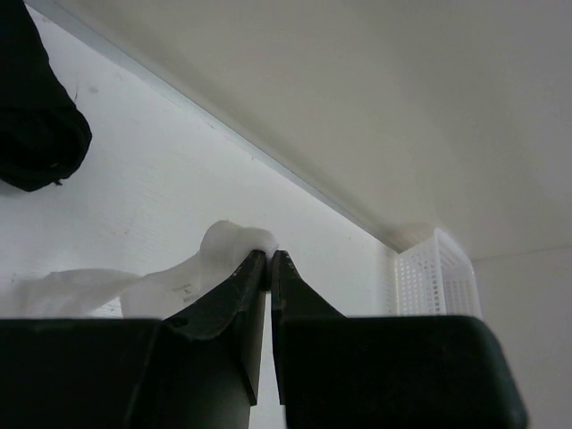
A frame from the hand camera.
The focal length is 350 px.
When you look at this picture and think about how far things are from the camera, which would you say is nearer, the surface at [509, 356] or the surface at [351, 361]?
=> surface at [351, 361]
Let me check the distance from the surface at [348, 305] to the surface at [562, 266]. In metres, please.
=> 0.505
How far does the camera sit from the surface at [562, 266] in metres?
=> 0.725
Find the depth of the surface at [126, 63]. In metres, please.
=> 0.376
farther from camera: the surface at [96, 43] or the surface at [348, 305]?
=> surface at [348, 305]
Depth estimate for the surface at [305, 139], please. In metres, please.
=> 0.509
